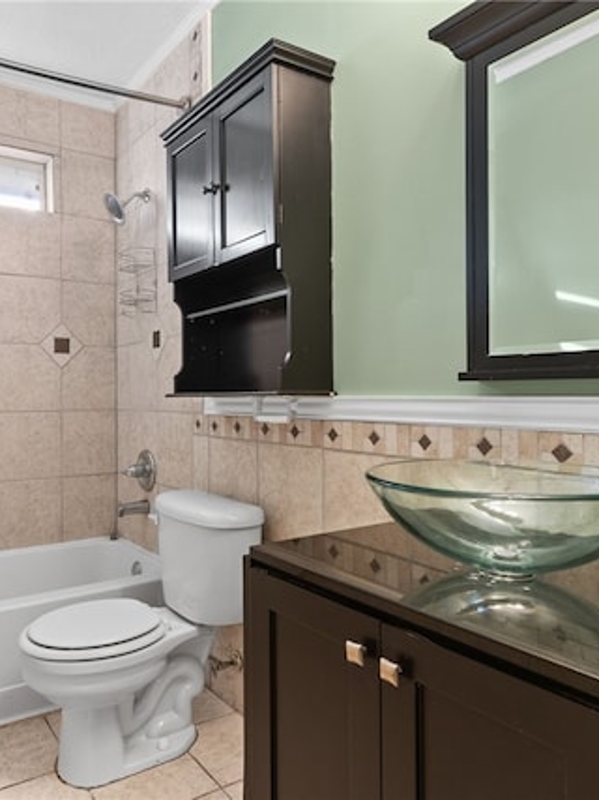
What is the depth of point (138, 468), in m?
2.672
